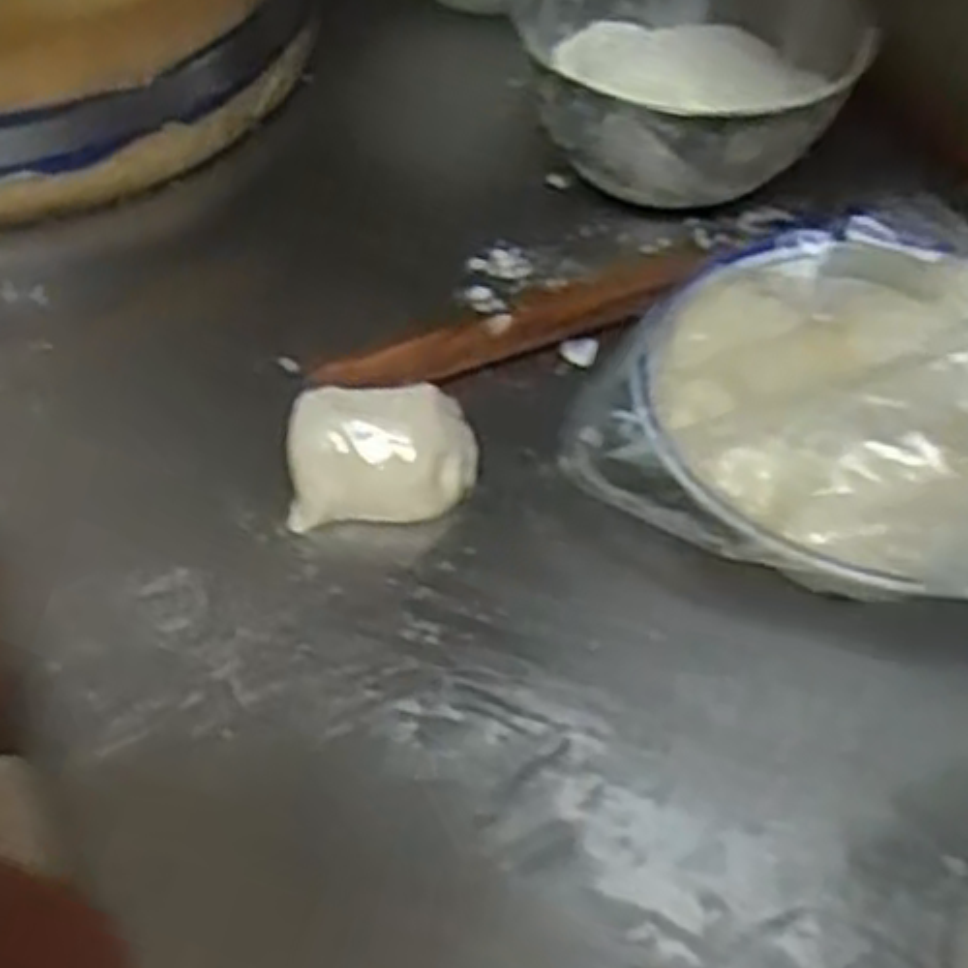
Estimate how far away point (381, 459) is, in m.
0.640
